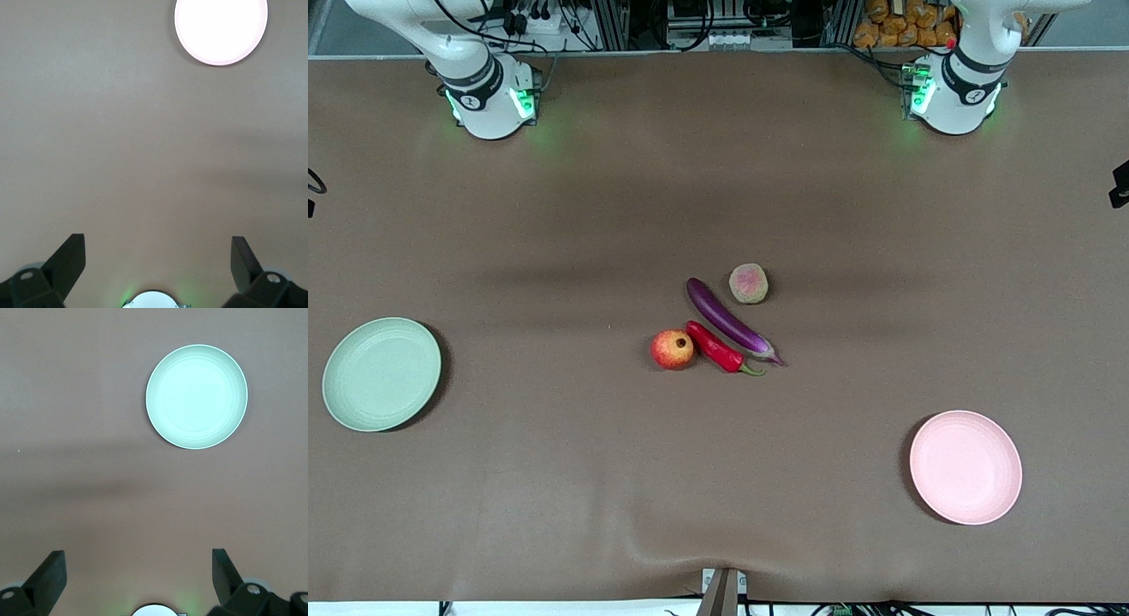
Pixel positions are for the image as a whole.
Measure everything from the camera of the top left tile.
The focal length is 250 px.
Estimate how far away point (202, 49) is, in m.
0.56
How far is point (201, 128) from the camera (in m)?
0.61
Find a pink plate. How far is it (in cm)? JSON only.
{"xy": [221, 29], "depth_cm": 54.7}
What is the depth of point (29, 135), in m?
0.63
